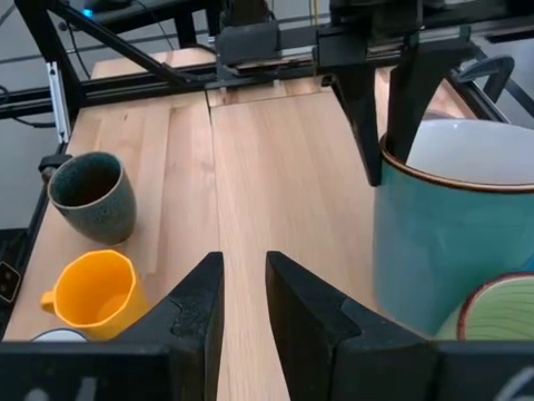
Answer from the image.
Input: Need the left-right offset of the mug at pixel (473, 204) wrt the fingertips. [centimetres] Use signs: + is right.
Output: 11.5
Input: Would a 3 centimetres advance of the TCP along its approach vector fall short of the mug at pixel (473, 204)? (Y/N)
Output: Y
